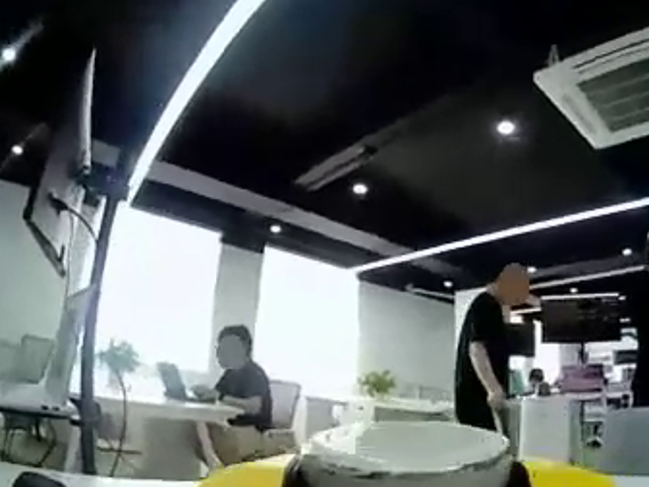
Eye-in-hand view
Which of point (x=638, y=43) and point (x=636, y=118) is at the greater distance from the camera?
Probably point (x=636, y=118).
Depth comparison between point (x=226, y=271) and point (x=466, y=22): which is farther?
Point (x=226, y=271), it's more distant.
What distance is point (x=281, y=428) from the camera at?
That's 2.58 m.
